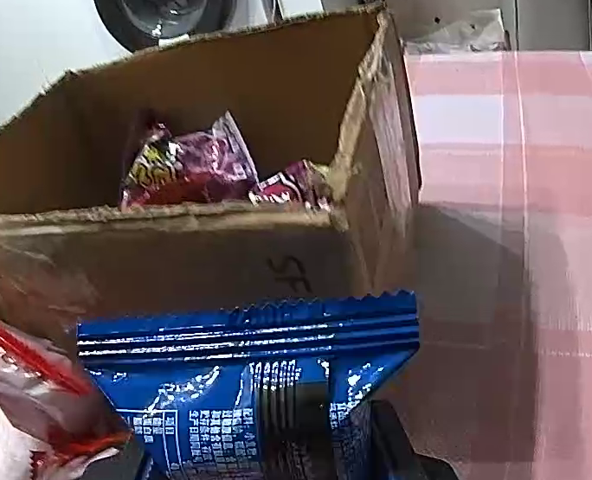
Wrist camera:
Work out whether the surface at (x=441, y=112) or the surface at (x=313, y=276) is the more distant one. the surface at (x=441, y=112)
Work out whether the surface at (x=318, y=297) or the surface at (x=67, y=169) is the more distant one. the surface at (x=67, y=169)
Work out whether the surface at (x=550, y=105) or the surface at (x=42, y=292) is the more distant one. the surface at (x=550, y=105)
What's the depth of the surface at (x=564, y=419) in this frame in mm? 192 mm
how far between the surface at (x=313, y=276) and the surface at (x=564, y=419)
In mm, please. 135 mm
